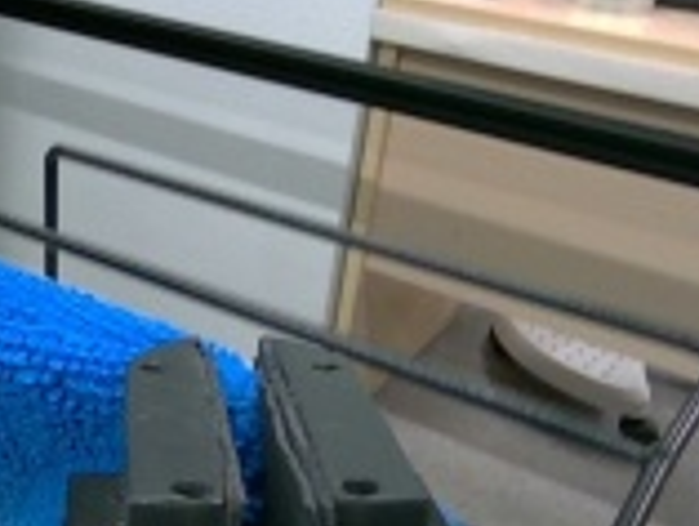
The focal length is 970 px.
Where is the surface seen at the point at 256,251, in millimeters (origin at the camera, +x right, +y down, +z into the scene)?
(-160, -18, 1628)

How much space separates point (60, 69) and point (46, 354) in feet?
5.598

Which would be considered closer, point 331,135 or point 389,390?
point 331,135

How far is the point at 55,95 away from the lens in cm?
172.7

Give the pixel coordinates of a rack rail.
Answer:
[362,269]

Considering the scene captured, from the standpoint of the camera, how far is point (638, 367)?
1878mm

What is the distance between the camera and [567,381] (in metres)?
1.857

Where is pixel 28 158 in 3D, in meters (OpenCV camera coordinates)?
(-0.613, -0.205, 1.804)

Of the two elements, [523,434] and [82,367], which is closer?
[82,367]

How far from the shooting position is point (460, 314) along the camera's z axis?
2.189 meters

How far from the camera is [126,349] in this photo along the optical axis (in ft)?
0.357

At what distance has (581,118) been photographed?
1.034 m

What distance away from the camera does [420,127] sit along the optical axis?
1.486 meters

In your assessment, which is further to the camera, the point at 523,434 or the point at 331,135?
the point at 523,434

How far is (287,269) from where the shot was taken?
1610 mm

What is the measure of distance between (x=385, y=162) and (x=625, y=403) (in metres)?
0.647

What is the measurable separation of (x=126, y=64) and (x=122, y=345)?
1.603m

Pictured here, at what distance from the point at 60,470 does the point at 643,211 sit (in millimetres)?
1335
